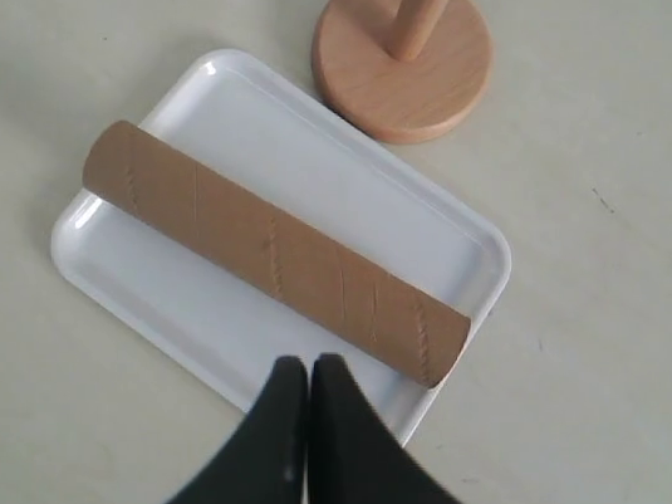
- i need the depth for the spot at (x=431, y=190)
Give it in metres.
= 0.432
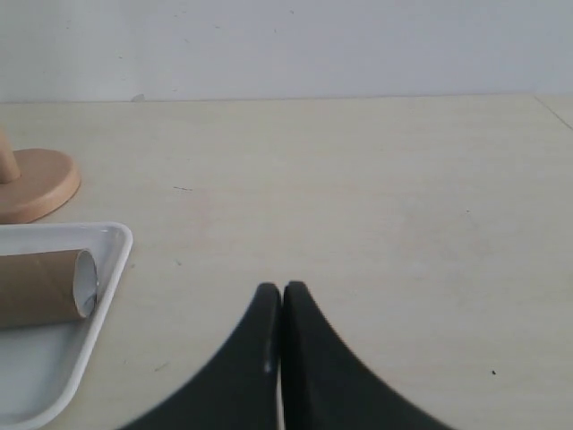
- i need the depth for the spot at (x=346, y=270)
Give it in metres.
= 0.375
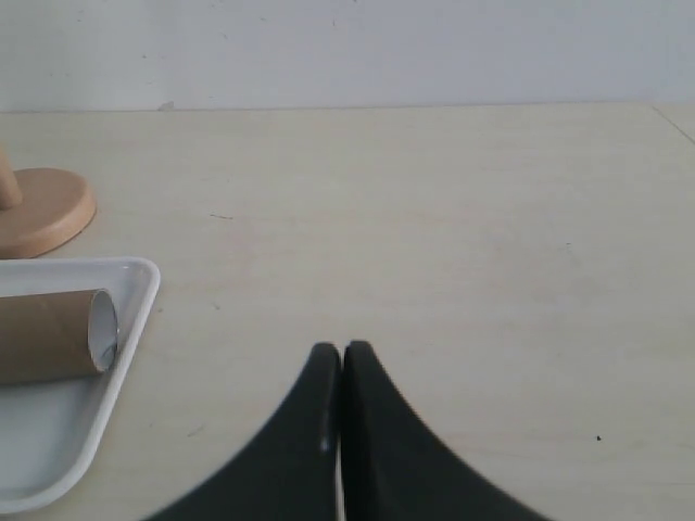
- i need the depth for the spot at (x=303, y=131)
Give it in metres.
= 0.619
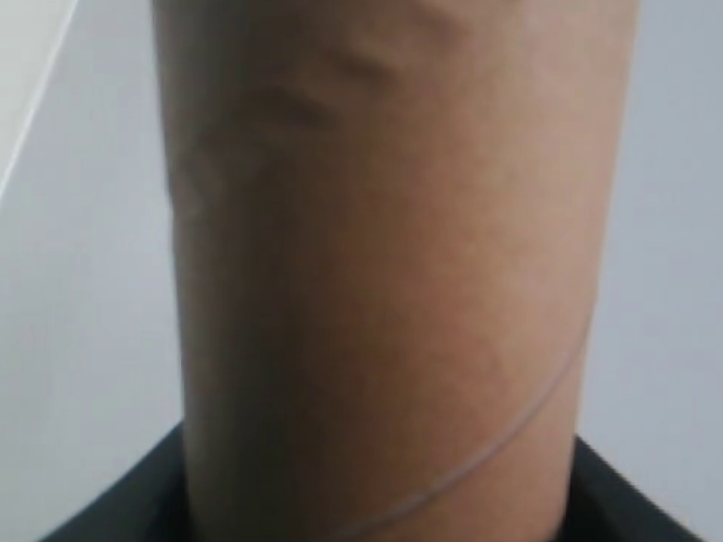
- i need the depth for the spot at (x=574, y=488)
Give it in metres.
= 0.093
